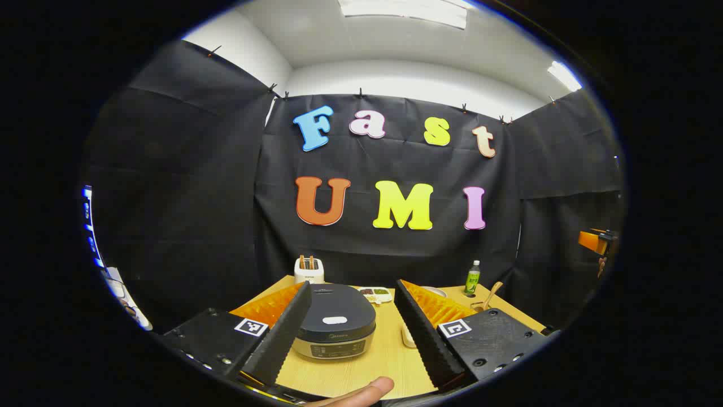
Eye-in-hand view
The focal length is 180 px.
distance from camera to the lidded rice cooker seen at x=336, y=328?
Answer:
25.6 centimeters
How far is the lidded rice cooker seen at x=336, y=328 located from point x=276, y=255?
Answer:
80.3 centimeters
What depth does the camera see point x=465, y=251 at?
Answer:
87.8 centimeters
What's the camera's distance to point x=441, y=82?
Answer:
104.8 centimeters
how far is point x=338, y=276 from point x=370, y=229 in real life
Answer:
34.5 centimeters
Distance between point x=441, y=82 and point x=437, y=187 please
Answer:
110.3 centimeters
